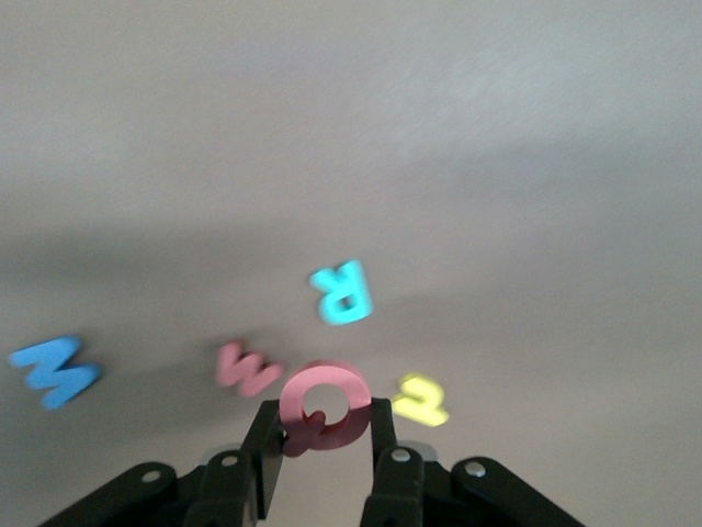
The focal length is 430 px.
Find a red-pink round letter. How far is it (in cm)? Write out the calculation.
Pixel: (308, 430)
Opposite edges: (320, 360), (329, 450)
Size in pixels = sqrt((329 - 320)^2 + (450 - 360)^2) = 90 px
Physical size: about 3.2 cm
Distance = focal length * physical size / size in pixels = 430 * 3.2 / 90 = 15.3 cm
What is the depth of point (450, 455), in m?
0.277
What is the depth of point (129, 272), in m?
0.235
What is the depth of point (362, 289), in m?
0.247
